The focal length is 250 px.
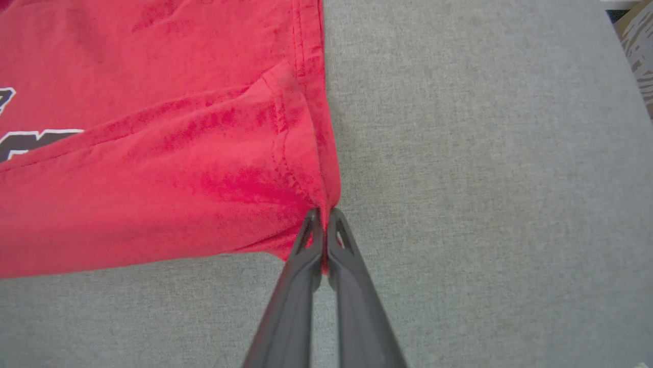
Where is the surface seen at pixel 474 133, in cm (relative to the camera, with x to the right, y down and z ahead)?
(9.3, -3.1, 15.6)

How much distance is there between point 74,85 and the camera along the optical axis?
6.22 inches

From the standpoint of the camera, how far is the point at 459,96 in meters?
0.16

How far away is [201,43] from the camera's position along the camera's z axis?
163mm

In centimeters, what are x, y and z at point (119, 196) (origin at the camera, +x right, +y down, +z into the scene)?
(-11.8, 0.8, 14.2)

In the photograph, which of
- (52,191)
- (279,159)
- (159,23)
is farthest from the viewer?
(159,23)

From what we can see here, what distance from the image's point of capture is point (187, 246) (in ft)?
0.47

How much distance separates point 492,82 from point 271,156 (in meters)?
0.15

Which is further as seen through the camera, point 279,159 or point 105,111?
point 105,111

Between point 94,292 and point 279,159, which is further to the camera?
point 94,292

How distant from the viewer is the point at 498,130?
15.6cm

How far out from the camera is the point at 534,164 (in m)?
0.15

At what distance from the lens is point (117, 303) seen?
0.15 metres

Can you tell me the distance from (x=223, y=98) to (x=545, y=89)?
209mm

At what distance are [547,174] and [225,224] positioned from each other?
0.642 feet

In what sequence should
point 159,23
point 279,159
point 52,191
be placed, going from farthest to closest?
point 159,23 → point 52,191 → point 279,159

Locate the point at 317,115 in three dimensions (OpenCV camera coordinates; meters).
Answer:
(-0.005, -0.041, 0.154)

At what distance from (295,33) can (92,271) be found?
196 mm

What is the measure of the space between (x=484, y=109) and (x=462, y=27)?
0.06 meters

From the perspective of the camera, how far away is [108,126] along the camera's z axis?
0.15 m

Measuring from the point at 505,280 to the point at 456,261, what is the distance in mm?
31

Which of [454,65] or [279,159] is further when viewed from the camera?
[454,65]

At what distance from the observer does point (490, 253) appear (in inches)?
5.76
